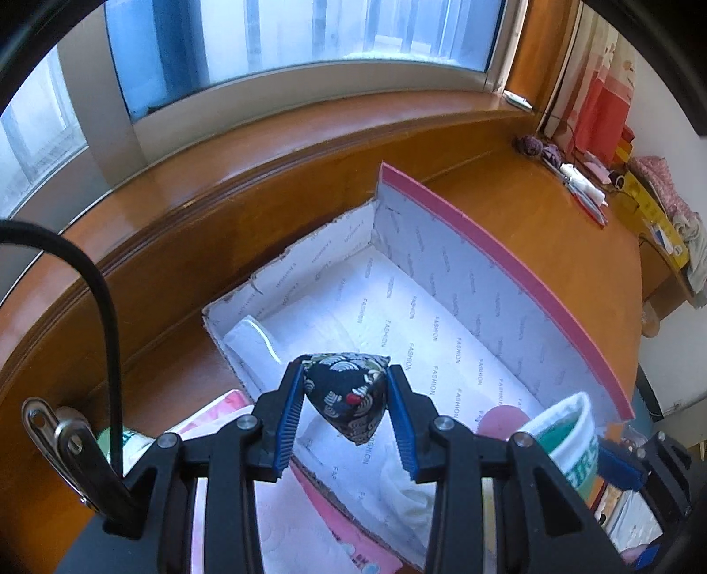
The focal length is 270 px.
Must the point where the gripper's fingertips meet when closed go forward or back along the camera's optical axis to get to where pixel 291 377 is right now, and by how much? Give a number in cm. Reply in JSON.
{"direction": "back", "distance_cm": 2.7}

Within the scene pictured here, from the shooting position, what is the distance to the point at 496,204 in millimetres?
317

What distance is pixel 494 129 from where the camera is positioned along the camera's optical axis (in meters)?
0.341

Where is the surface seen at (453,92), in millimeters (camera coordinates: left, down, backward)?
(-191, -362, -338)

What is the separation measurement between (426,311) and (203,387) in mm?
191

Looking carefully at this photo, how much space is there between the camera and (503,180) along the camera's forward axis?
1.165 ft

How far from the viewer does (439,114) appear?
255mm

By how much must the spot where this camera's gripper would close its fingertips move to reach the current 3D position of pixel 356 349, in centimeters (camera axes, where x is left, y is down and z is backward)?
(-1.1, 0.3, -7.1)

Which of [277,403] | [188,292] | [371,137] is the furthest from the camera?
[371,137]

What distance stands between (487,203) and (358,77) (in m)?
0.236

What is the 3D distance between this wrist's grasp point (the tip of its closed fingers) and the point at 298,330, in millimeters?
84

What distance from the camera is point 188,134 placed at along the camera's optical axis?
0.594ft

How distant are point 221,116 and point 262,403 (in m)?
0.247

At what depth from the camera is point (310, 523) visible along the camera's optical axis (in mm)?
93

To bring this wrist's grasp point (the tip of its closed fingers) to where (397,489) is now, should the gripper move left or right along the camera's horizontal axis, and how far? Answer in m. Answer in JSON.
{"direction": "right", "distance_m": 0.031}

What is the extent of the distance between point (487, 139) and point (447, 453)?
0.477 m

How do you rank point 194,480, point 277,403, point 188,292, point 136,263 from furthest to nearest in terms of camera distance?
point 188,292
point 136,263
point 277,403
point 194,480

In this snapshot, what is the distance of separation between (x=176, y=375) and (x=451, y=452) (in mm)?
205

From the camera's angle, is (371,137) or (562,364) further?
(371,137)

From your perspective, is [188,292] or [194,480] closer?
[194,480]

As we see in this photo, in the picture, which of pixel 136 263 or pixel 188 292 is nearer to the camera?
pixel 136 263

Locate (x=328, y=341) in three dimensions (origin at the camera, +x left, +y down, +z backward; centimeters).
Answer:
(1.1, 3.1, -20.3)

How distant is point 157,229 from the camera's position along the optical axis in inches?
5.58

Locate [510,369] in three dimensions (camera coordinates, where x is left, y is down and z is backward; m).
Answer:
(-0.144, 0.060, -0.195)

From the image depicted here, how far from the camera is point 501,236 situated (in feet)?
0.928

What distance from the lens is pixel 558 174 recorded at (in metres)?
0.412

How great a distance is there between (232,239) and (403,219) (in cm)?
13.2
